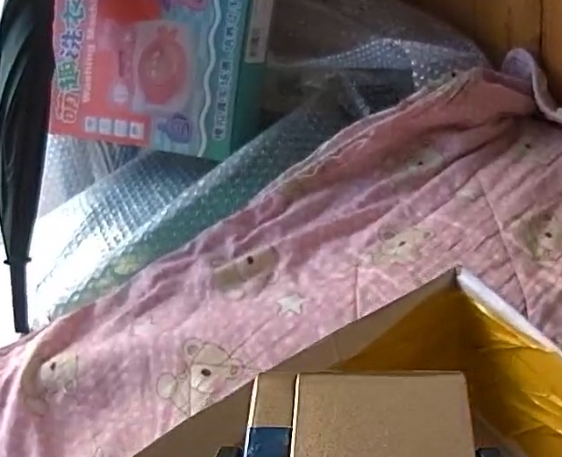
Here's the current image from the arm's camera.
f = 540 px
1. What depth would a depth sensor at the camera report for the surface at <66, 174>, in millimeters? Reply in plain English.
That's 713 mm.
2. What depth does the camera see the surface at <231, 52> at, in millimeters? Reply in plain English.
It's about 560 mm away.
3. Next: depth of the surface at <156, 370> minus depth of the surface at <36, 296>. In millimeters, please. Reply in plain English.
My estimate is -140 mm.
